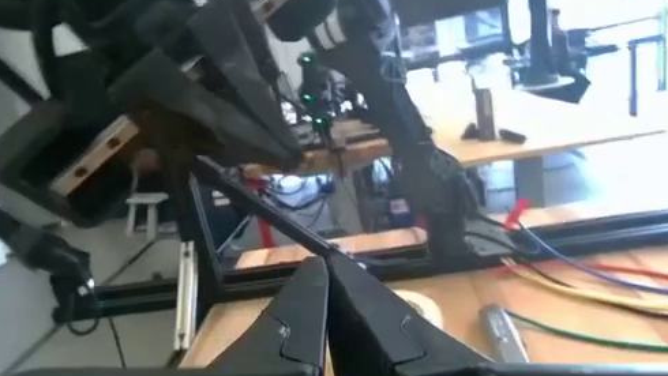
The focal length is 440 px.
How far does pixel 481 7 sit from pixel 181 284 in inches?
155.48

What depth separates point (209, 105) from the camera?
181mm

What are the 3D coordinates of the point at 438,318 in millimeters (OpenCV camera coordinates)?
(110, 139, 479)

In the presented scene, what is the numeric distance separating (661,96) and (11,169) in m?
4.97

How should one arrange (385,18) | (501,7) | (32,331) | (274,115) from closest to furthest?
(274,115), (385,18), (32,331), (501,7)

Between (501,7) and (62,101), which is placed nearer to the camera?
(62,101)

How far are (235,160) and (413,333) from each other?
140 mm

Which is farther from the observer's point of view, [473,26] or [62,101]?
[473,26]

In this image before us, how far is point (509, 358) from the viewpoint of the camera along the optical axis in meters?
0.42

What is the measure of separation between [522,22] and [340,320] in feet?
13.41

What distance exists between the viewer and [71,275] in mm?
668

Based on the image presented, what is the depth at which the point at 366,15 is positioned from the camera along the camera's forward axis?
0.42 metres

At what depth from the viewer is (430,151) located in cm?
57.2

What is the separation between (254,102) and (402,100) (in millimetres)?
354

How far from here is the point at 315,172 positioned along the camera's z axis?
191.7 centimetres

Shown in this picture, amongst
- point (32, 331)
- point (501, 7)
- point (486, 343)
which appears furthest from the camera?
point (501, 7)

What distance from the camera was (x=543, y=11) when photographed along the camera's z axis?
11.299 ft

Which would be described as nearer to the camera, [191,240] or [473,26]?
[191,240]

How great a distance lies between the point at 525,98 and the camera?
2.60 meters

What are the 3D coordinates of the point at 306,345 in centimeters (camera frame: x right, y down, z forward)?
(-0.4, 2.3, 6.4)

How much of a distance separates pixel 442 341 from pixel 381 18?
40.9 cm

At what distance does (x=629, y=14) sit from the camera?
3.93m

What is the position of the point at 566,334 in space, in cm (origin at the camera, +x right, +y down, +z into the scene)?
(23.8, 15.1, 46.8)
